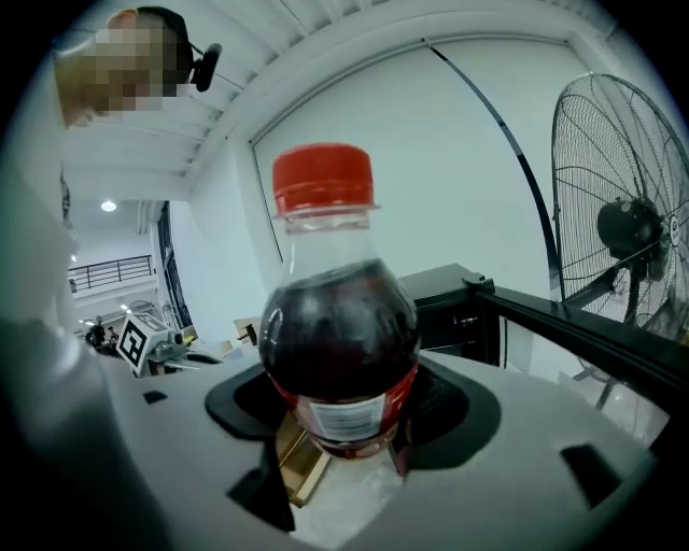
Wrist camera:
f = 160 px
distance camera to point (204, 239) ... 144.4 centimeters
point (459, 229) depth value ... 74.4 centimeters
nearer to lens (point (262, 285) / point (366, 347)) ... Point (366, 347)
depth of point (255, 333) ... 114.5 centimeters
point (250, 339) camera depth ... 112.4 centimeters
